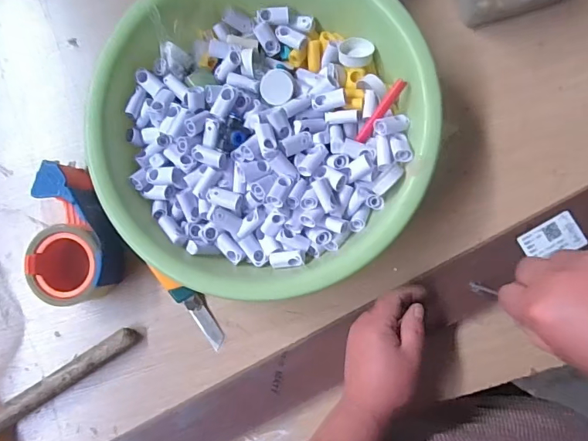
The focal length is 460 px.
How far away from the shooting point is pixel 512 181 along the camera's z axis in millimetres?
517

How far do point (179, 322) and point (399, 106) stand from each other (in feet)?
1.140

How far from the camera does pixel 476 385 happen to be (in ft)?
1.673

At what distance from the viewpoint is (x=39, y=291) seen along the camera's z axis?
0.495 m

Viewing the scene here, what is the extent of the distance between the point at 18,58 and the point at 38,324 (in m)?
0.343

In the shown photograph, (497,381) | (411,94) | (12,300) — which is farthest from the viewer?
(12,300)

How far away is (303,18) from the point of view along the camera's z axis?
50.8 centimetres

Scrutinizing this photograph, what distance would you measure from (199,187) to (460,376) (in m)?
0.353

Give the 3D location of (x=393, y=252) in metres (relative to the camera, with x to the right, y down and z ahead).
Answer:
(0.115, 0.037, 0.532)

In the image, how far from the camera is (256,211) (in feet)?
1.513

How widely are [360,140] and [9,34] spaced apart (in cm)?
47.7

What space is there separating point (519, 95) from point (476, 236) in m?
0.167

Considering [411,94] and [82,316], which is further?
[82,316]

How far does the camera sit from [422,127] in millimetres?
444

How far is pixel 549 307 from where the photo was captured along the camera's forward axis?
301mm

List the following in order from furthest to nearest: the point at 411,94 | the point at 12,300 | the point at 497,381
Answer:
the point at 12,300 → the point at 497,381 → the point at 411,94

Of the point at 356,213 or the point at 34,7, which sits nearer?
the point at 356,213

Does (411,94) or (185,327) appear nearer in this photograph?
(411,94)

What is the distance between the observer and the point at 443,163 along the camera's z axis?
0.532 meters

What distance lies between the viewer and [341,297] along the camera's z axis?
531 mm

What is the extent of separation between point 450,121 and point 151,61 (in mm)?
340

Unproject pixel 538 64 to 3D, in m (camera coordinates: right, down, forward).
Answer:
(0.277, -0.177, 0.529)

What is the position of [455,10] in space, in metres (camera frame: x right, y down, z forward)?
(0.186, -0.243, 0.538)
